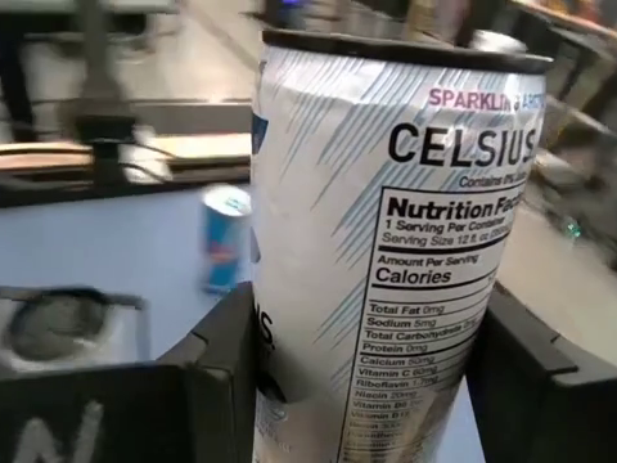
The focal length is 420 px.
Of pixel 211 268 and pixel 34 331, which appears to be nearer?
pixel 34 331

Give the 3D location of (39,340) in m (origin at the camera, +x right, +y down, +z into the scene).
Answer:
(-0.144, 0.058, 0.228)

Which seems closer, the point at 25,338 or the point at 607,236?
the point at 25,338

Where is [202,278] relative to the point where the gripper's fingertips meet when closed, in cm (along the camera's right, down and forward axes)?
(-14.6, 3.9, 41.1)

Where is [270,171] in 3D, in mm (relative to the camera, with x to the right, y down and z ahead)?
(-7, -11, 74)

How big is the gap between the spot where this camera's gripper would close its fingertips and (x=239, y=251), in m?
0.404

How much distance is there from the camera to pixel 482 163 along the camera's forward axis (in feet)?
0.210

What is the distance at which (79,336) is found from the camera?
233 millimetres

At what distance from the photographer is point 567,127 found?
3.266 m

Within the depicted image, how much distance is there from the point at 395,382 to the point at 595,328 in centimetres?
228.7

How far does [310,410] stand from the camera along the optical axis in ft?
0.282

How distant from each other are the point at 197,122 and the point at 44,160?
205.7 centimetres

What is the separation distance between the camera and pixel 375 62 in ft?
0.199

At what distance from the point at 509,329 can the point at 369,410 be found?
32mm

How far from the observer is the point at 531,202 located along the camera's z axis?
113.85 inches

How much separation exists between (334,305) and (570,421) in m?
0.040

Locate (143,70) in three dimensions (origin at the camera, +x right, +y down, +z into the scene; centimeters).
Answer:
(-124.3, -121.8, 318.2)

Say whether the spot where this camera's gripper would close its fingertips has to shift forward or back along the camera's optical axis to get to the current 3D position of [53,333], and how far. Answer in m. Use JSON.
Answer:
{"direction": "forward", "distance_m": 0.123}

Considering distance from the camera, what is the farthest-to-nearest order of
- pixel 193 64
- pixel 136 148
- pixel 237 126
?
pixel 193 64 → pixel 237 126 → pixel 136 148

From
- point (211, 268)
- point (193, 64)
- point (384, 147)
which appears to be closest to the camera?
point (384, 147)

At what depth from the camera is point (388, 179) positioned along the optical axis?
0.209 feet

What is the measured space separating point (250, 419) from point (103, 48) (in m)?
0.632

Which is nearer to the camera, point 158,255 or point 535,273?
point 158,255

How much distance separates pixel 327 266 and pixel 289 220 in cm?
1.0

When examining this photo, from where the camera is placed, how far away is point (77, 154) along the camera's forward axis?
2.281 feet

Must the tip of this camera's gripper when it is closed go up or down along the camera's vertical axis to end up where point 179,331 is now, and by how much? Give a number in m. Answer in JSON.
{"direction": "down", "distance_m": 0.096}

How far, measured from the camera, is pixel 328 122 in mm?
63
